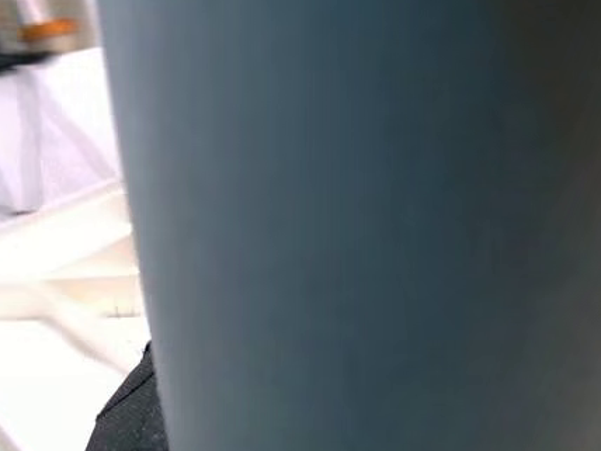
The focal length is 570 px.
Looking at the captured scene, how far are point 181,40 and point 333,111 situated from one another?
1.4cm

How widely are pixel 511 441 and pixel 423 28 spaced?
0.122 ft

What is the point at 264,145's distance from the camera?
46mm

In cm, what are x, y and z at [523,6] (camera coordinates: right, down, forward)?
(1.5, -1.5, 4.0)

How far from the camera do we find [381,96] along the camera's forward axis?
4.2 centimetres

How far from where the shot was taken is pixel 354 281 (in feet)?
0.155

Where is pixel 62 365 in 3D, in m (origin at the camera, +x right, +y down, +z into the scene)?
(-0.128, 0.075, 0.302)

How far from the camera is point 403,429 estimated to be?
0.170 ft

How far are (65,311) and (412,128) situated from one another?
1.128 ft

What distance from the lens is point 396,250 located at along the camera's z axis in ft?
0.151

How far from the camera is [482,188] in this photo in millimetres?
44

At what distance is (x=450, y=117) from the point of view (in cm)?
4.2

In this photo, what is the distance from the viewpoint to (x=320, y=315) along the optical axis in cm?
4.9

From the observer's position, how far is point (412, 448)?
53 millimetres

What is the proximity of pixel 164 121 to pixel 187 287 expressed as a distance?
16 mm

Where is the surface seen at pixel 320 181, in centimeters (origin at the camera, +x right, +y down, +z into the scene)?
(0.2, -0.3, 4.5)
